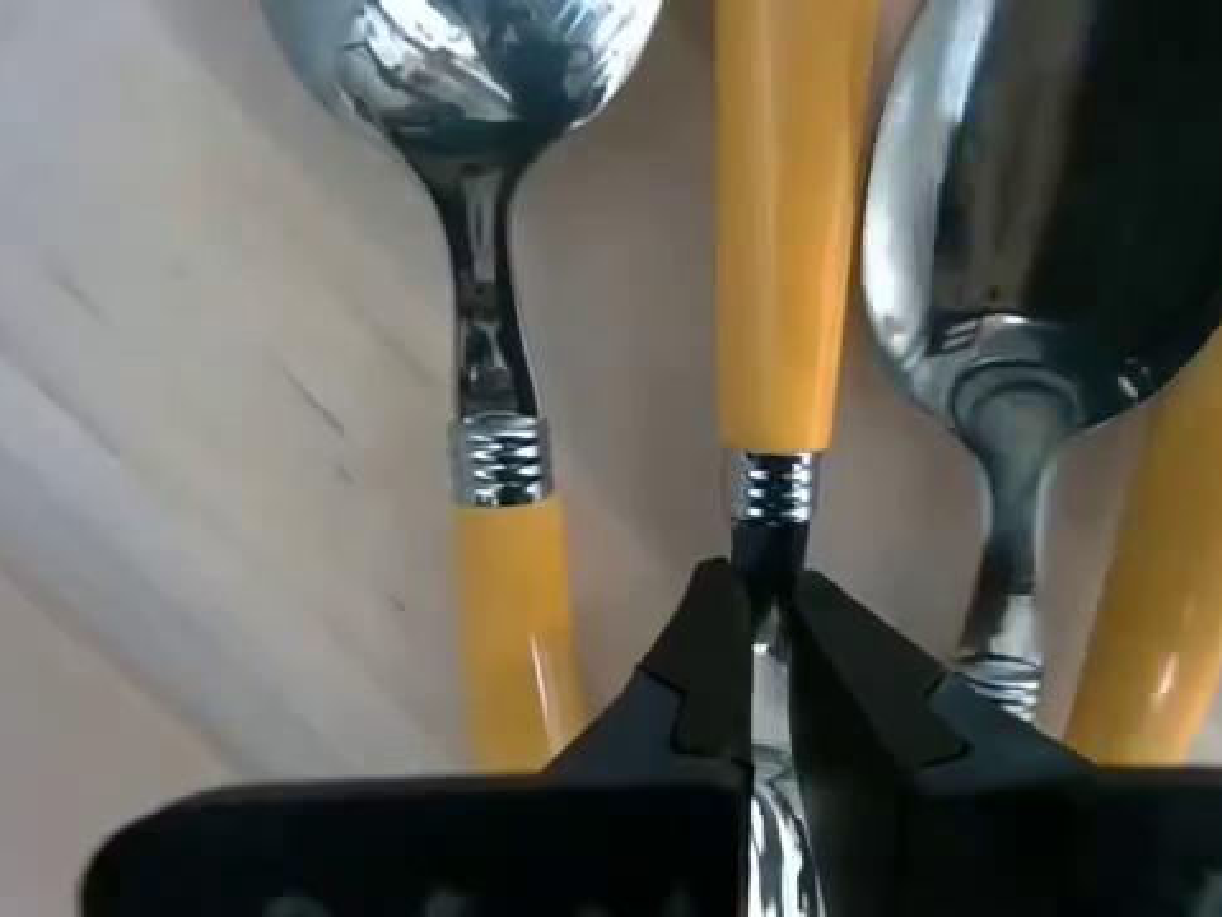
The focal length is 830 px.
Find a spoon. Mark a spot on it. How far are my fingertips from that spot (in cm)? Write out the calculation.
Where the fingertips would meet: at (785, 599), depth: about 10.9 cm
Spoon: at (1083, 131), depth: about 8.1 cm
Forward = object depth - fingertip depth = 8.1 - 10.9 = -2.8 cm
Right of the fingertips: about 2.7 cm
Down from the fingertips: about -5.1 cm
Distance = sqrt(forward^2 + right^2 + down^2) = sqrt((-2.8)^2 + 2.7^2 + (-5.1)^2) = 6.4 cm
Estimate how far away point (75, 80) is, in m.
0.092
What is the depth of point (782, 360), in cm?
9.2
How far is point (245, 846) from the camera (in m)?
0.034
